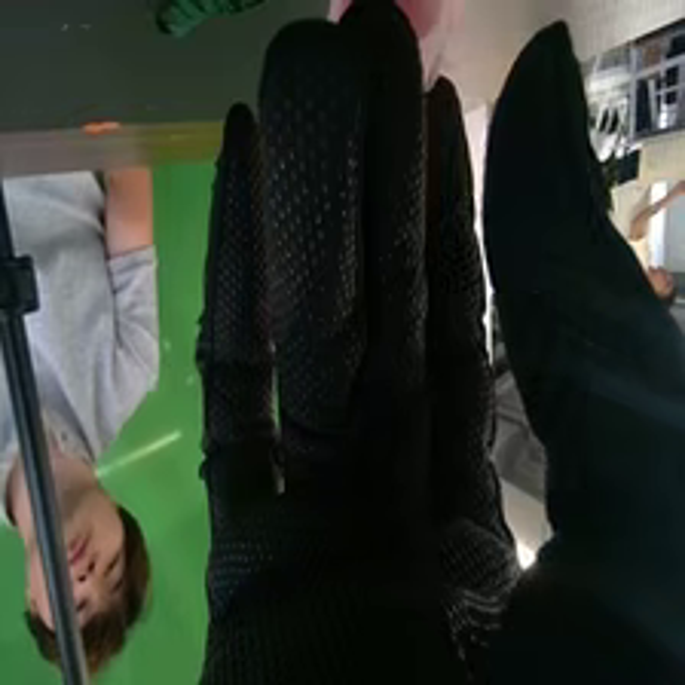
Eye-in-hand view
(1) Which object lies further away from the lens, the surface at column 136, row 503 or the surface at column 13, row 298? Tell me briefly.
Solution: Farther: the surface at column 136, row 503
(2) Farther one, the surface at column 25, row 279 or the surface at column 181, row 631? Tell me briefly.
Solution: the surface at column 181, row 631
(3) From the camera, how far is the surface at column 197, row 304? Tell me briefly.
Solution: Roughly 1013mm from the viewpoint.
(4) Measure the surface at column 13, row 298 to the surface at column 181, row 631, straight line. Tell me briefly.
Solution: They're about 1004mm apart.
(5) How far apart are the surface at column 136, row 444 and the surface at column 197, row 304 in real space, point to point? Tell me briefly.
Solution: Around 281mm, point to point.
